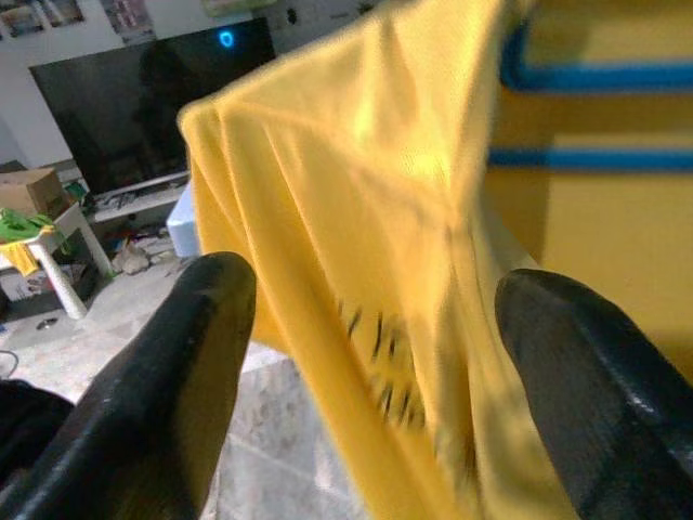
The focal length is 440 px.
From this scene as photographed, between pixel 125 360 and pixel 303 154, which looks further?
pixel 303 154

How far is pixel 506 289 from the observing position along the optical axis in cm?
10.0

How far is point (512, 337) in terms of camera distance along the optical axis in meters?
0.10

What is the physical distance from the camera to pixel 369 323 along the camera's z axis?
0.22 m

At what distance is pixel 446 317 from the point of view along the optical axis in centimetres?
14.8

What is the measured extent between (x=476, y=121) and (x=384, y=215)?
0.06 metres

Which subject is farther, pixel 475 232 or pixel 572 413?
pixel 475 232

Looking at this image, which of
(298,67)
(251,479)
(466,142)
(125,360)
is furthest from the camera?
(251,479)

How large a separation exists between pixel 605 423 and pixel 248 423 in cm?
115.8

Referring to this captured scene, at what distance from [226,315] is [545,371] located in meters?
0.06

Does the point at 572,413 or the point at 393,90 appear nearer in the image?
the point at 572,413

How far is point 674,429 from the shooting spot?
0.180 feet

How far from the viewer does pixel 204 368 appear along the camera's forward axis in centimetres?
6.8

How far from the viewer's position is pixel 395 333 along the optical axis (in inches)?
8.29

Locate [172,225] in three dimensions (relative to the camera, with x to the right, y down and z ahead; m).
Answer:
(-0.197, -0.036, 0.487)

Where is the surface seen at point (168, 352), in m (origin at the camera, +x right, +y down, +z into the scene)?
(-0.027, 0.014, 0.064)

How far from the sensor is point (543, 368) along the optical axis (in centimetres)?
8.2

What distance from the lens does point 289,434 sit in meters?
1.06

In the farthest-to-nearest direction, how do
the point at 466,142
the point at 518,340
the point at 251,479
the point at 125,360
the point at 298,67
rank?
the point at 251,479
the point at 298,67
the point at 466,142
the point at 518,340
the point at 125,360

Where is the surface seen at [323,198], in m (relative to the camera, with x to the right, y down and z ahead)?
(-0.011, -0.026, 0.193)

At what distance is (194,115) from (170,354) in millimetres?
183

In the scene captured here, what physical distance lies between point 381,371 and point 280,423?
949mm
